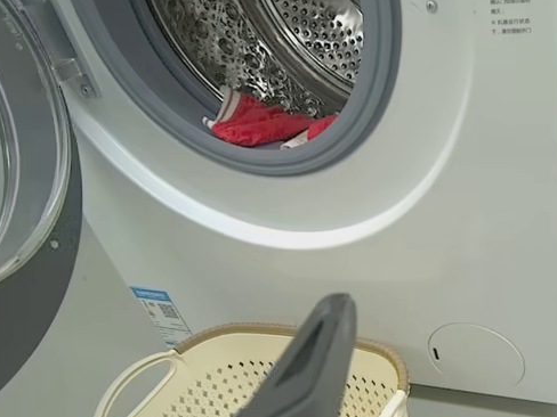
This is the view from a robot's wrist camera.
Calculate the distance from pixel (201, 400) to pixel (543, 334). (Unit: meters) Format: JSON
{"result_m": 0.375}
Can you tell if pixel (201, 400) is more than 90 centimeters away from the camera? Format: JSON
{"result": false}
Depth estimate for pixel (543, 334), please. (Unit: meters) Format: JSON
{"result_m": 0.498}
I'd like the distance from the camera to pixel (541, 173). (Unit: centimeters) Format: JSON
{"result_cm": 42.2}
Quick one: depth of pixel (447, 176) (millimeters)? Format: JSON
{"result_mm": 466}
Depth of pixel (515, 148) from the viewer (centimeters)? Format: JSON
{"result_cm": 42.4}
